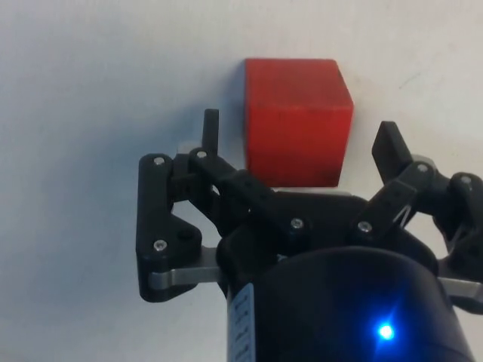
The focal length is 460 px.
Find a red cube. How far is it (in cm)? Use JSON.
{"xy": [299, 105], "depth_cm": 21.1}
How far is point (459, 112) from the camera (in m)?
0.275
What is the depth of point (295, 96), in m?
0.217
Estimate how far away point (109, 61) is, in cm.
24.8
